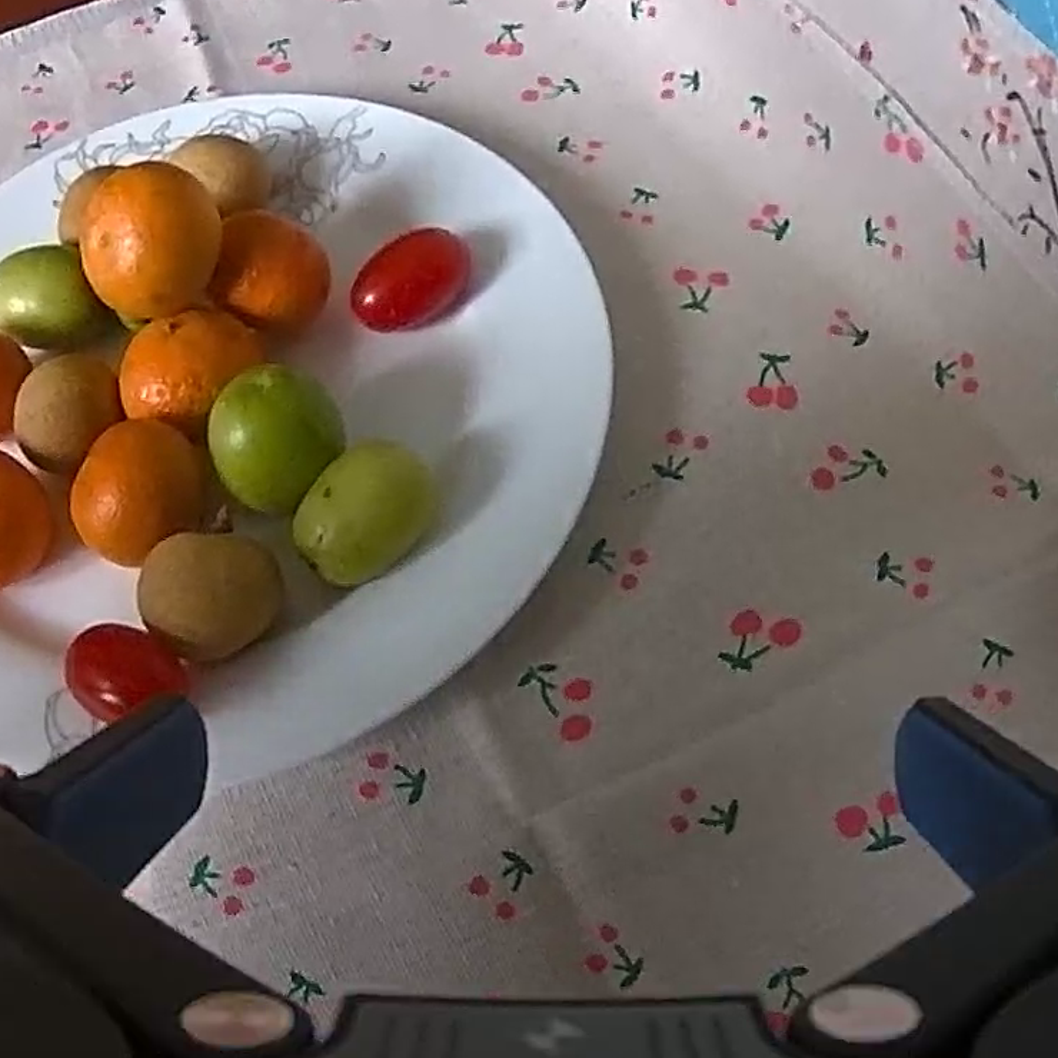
is a 5 cm opening between the fingers wide enough for the red cherry tomato near [416, 272]?
=> yes
In the wrist camera's frame, what's the left/right, up/down and forward/back translation from the red cherry tomato near [416, 272] to the white plate near [503, 395]? Report lengths in cm.
=> 2.1 cm right / 3.0 cm down / 0.5 cm back
